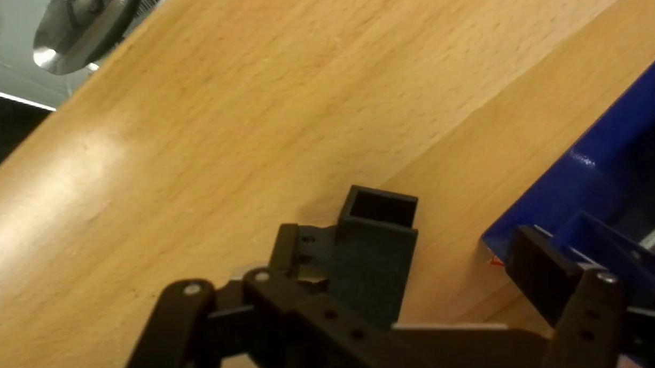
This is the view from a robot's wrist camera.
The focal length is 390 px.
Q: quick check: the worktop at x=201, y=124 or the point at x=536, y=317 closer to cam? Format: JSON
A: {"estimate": "worktop at x=201, y=124"}
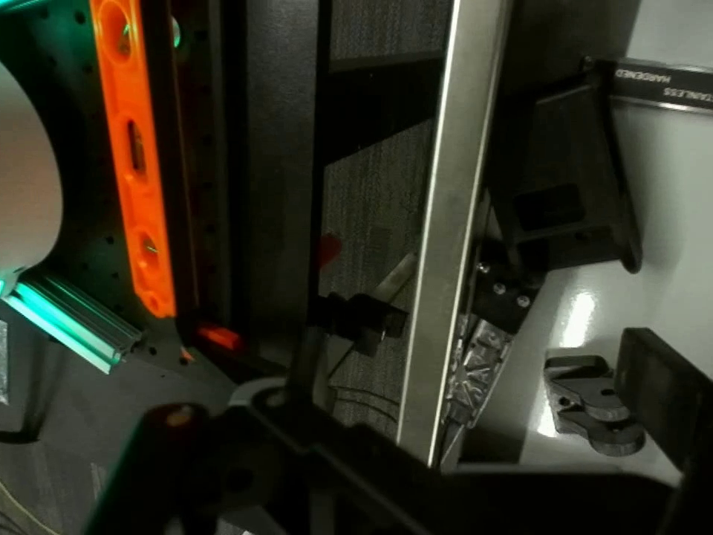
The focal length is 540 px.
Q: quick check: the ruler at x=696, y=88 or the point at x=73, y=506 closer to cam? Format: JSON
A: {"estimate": "ruler at x=696, y=88"}
